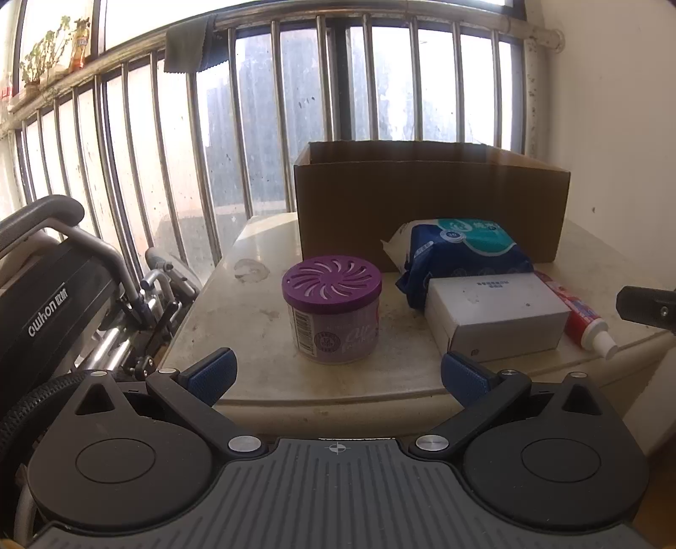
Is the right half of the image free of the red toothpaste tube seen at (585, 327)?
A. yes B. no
B
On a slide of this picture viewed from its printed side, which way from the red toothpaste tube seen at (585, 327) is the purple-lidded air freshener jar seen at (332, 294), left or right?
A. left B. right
A
